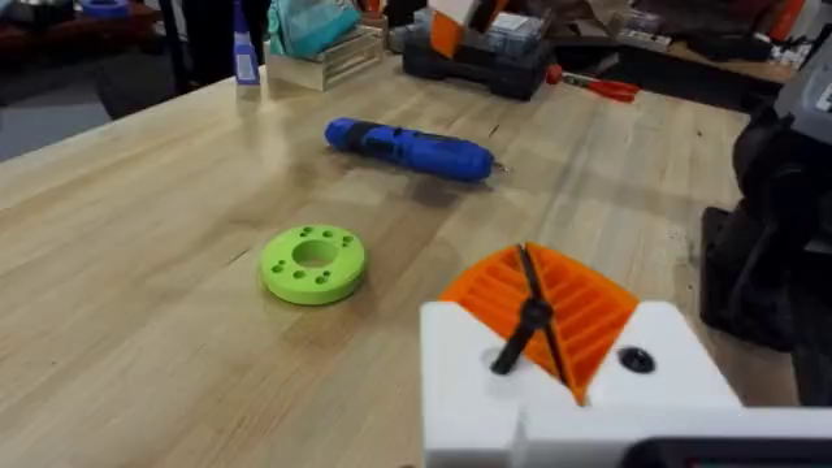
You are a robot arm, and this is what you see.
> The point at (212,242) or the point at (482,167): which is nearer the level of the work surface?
The point at (212,242).
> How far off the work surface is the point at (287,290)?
0.016 metres.
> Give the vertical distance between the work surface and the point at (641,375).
0.219 metres.
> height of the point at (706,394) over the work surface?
0.221 metres.
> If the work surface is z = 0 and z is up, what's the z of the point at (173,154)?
0.000 metres.
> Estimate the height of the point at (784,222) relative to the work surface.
0.095 metres.
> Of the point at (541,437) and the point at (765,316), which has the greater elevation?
The point at (541,437).
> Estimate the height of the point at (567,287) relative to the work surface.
0.214 metres.
